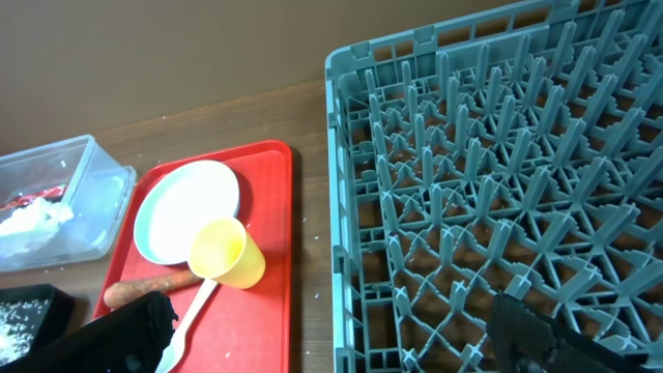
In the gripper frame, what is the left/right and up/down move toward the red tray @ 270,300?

In gripper coordinates, pointing the fingers straight at the red tray @ 270,300 calls for a shift of 7.5 centimeters to the left and 24.2 centimeters down.

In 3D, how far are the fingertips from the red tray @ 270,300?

Measured at the fingertips, my distance to the red tray @ 270,300 is 36.1 centimeters.

